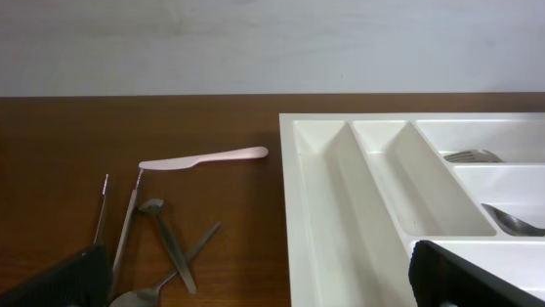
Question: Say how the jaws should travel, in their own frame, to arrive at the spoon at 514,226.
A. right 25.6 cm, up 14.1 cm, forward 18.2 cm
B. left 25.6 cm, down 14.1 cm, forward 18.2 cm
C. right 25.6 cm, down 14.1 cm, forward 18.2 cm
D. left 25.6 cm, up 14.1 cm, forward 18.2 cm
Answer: C.

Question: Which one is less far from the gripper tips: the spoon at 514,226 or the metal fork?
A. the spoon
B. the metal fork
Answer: A.

